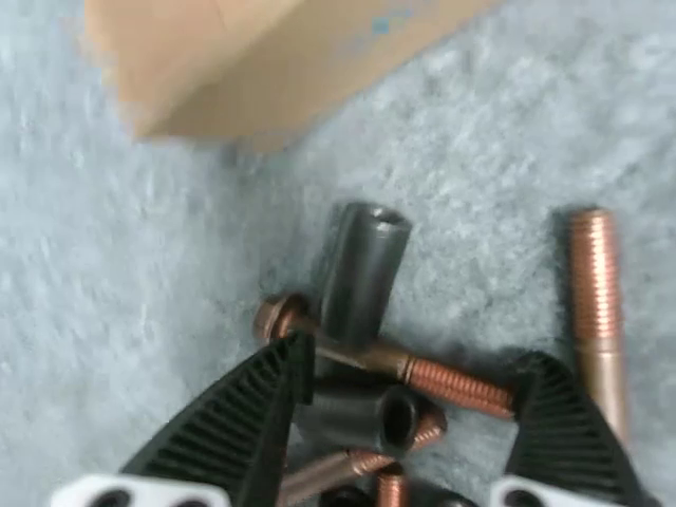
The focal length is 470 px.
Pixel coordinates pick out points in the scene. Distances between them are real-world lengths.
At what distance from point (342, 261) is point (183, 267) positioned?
0.200ft

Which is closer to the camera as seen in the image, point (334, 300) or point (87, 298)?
point (334, 300)

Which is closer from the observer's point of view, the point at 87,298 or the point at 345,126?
the point at 345,126

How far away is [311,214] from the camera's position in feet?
0.401

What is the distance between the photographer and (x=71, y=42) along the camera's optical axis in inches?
5.97

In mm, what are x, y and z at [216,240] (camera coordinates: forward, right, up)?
(139, -39, 4)

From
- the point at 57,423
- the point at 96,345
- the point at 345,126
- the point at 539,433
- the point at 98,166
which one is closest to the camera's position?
the point at 539,433

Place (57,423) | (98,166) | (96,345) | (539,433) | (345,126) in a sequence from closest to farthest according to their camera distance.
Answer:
(539,433) → (345,126) → (98,166) → (96,345) → (57,423)

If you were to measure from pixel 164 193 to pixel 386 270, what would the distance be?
0.252 feet

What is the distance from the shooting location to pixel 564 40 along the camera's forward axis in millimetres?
89

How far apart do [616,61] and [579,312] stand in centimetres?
4.7

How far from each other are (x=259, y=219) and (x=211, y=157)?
2.3cm

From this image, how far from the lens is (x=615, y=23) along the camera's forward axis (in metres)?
0.084

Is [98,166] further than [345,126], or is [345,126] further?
[98,166]

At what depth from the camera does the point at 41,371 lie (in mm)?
202

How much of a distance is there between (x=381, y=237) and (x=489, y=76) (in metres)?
0.040

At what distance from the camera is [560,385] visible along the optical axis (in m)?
0.097

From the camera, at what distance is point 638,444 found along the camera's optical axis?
0.096 m

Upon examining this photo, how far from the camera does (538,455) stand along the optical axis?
3.34 inches

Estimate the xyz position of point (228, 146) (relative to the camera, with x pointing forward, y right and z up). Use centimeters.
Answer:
(13.0, -3.3, 2.9)

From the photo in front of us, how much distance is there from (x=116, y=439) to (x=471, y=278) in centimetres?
15.6

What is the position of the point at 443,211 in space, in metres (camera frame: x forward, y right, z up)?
(0.106, 0.021, 0.009)

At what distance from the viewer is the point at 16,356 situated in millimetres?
210
